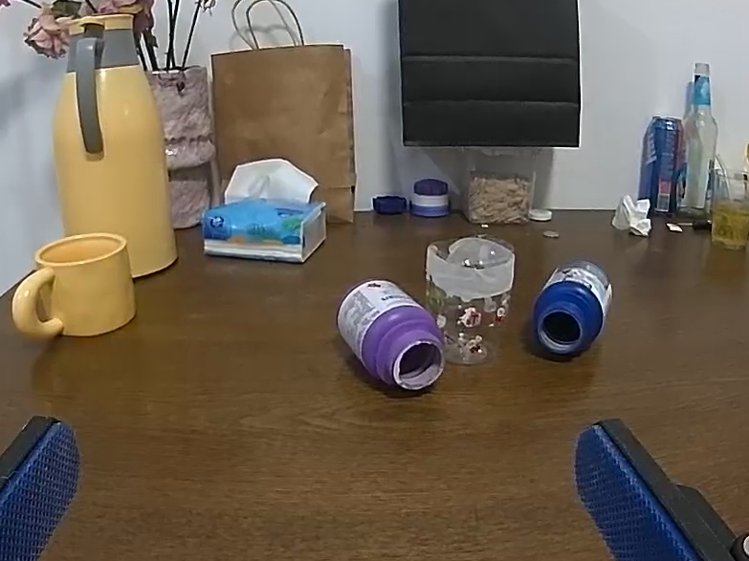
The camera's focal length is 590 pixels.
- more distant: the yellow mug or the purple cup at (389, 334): The yellow mug.
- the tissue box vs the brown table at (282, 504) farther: The tissue box.
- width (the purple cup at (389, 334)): 6.4cm.
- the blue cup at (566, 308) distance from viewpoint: 44.7cm.
